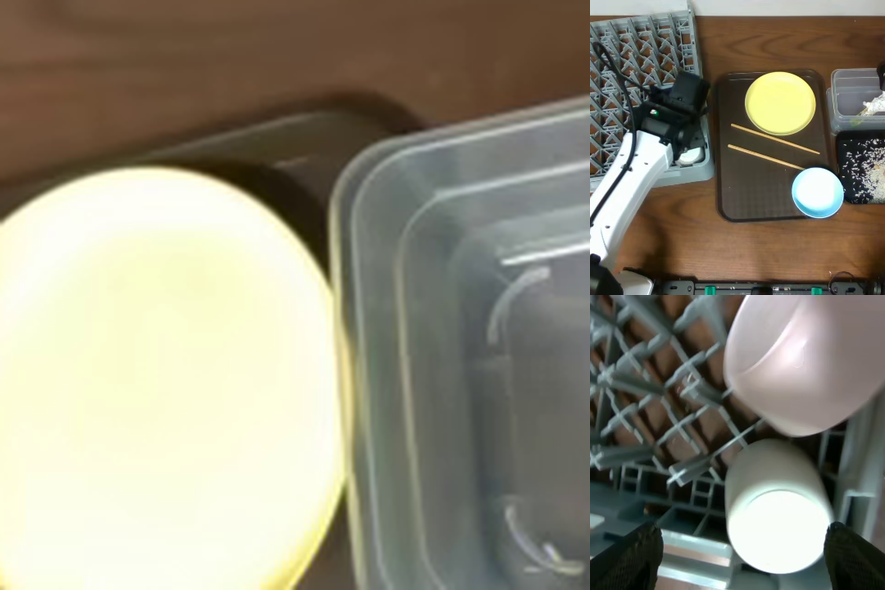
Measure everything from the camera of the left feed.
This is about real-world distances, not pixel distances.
As the crow flies, point 152,295 to point 295,104 is 0.090 meters.
From the lens, point 558,430 is about 0.381 meters away.
The range from the camera to point 423,331 is 0.346 meters.
The estimated depth of point 152,295 from the camera is 0.457 meters.
The distance between the lens and point 507,368 is 0.392 meters.
